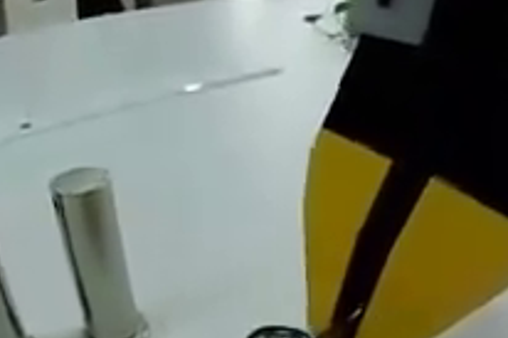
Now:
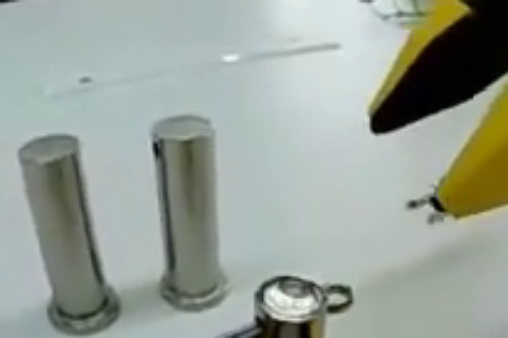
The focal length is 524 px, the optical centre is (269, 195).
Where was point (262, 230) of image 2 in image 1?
[190, 271]
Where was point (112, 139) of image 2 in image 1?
[48, 185]
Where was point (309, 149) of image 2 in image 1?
[244, 181]
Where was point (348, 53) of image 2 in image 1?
[291, 77]
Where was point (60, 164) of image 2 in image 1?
out of view
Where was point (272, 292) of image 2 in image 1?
moved
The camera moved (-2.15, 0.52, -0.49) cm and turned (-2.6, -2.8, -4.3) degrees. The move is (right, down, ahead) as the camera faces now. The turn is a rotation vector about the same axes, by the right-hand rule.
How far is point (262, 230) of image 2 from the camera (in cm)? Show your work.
Match in image 1: (190, 271)
Lens distortion: small
With the camera's turn undone = (190, 271) rotated by (2.6, 2.8, 4.3) degrees = (212, 241)
Parallax in x = 212 - 262 = -50 px
Pixels from centre = 212 - 269 = -57 px
Depth = (focal length * move right - pixels from centre * move ahead) / parallax = (524 * (-2.15) - (-57) * (-0.49)) / (-50) = (-1126.6 - 27.93) / (-50) = -1154.53 / (-50) = 23.1 cm
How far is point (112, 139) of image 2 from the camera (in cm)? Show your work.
Match in image 1: (48, 185)
Lens distortion: too large to triangulate
Estimated depth ~ 30.5 cm
